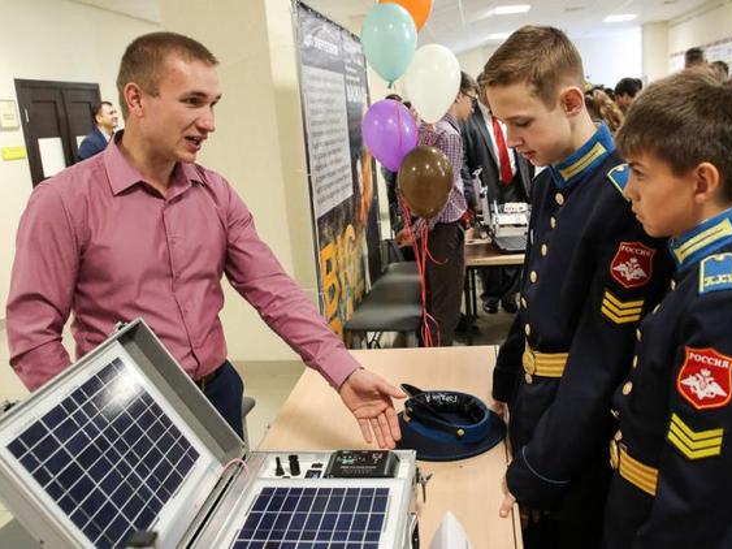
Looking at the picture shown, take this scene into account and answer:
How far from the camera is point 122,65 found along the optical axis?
4.87 ft

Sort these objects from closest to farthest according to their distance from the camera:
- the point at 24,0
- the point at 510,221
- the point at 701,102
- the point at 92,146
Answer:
the point at 701,102, the point at 510,221, the point at 92,146, the point at 24,0

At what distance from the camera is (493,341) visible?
13.4ft

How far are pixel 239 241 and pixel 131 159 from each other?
1.04ft

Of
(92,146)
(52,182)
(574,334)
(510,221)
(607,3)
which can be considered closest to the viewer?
(574,334)

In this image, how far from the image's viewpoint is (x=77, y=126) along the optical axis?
6814 millimetres

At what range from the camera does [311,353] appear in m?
1.44

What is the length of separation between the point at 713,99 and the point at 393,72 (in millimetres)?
2237

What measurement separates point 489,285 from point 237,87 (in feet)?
8.12

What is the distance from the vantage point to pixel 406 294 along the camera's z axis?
350cm

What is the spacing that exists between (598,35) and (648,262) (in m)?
16.8

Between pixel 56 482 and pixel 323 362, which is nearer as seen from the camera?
pixel 56 482

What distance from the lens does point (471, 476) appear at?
3.92ft

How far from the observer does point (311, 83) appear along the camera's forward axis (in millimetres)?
2851

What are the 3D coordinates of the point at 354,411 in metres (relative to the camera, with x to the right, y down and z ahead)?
(-0.02, 0.29, 1.31)

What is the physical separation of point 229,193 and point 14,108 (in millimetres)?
5089

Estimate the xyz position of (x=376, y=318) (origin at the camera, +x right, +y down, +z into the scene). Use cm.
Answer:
(6, 22, 314)

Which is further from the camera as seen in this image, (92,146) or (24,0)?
(24,0)

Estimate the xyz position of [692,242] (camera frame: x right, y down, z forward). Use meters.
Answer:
(0.50, -0.05, 0.91)

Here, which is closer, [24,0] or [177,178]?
[177,178]

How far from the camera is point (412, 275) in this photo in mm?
3920

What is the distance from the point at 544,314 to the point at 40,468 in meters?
0.86

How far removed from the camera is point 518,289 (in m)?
4.63
